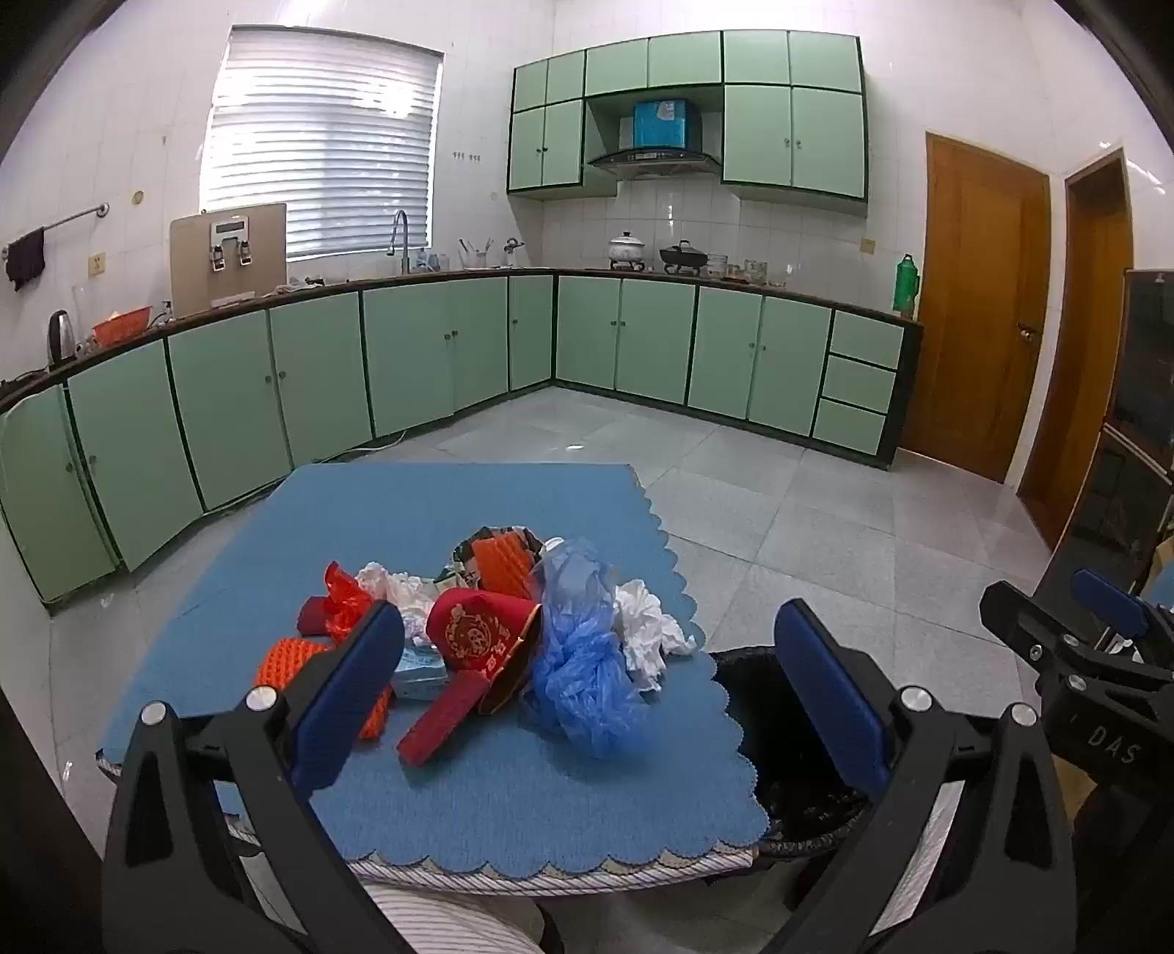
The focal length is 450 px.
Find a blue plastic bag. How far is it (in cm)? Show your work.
Pixel: (587, 660)
Opposite edges: (532, 663), (622, 641)
Span in pixels = sqrt((622 - 532)^2 + (663 - 641)^2) = 93 px
Real span: about 6.5 cm
Depth = focal length * real span / span in pixels = 450 * 6.5 / 93 = 31.5 cm
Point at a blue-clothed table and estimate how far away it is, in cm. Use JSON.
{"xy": [454, 800], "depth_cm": 23.8}
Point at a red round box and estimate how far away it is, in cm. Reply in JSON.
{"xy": [480, 634], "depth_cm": 32.1}
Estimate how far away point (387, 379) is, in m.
1.874
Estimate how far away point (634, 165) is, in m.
2.249
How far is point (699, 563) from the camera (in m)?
1.308
